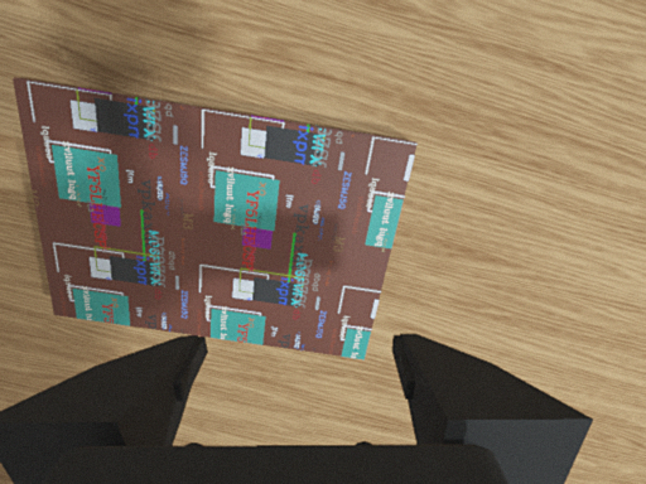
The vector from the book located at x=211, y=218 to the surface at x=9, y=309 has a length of 8 inches.
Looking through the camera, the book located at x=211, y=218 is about 8 inches away.
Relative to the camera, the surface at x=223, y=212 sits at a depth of 8 inches.
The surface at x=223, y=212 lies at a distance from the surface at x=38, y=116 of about 5 inches.
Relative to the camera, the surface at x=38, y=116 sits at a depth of 7 inches.
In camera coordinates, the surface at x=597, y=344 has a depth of 10 inches.
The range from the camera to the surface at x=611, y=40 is 7 inches.
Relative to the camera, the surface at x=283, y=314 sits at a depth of 9 inches.
